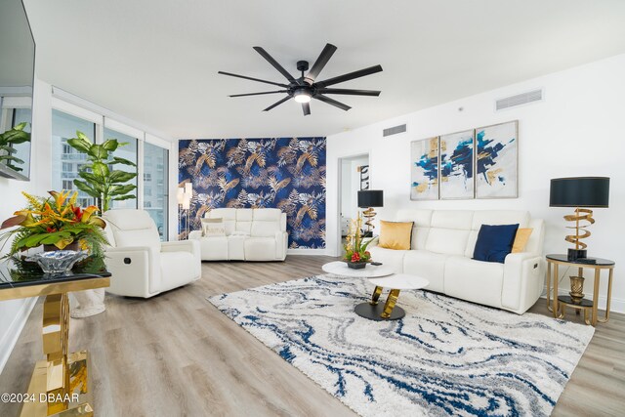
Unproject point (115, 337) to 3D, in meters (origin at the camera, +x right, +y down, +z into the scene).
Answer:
(-1.59, 1.04, 2.31)

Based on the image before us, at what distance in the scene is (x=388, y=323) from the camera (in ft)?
8.46

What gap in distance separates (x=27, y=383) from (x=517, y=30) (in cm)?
441

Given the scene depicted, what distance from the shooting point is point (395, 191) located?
5.03 m

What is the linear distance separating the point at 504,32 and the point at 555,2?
0.39 metres

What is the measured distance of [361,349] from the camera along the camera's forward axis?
6.97 ft

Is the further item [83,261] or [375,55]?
[375,55]

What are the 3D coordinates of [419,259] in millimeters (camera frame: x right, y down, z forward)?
(1341, 637, 3588)

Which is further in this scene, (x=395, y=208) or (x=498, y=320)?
(x=395, y=208)

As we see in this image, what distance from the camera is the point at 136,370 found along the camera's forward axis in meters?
1.86

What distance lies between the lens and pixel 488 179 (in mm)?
3857

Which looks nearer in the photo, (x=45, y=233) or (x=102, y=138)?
(x=45, y=233)

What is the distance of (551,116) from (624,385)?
284cm

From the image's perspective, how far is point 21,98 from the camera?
5.75 feet

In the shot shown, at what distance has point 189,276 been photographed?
3662mm

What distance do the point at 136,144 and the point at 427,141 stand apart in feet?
17.5

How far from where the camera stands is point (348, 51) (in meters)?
2.83

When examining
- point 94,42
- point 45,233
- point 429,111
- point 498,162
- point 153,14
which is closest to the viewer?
point 45,233

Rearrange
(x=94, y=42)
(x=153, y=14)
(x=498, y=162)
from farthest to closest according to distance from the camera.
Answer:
(x=498, y=162)
(x=94, y=42)
(x=153, y=14)

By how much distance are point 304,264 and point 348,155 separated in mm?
2387

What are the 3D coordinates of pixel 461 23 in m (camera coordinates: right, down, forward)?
(1.25, -1.55, 2.40)

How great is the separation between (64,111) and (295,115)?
3.26 metres

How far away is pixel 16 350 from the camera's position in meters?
2.08
